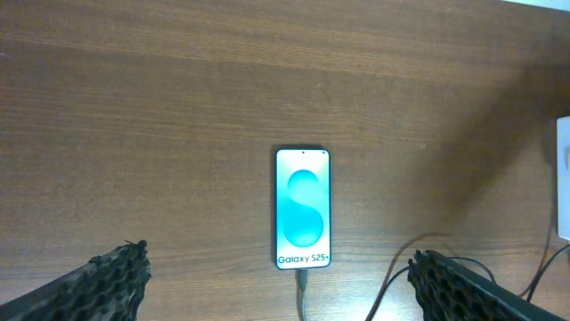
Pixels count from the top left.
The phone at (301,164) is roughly 7.5 cm across.
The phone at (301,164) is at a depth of 38.8 cm.
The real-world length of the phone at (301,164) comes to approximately 15.7 cm.
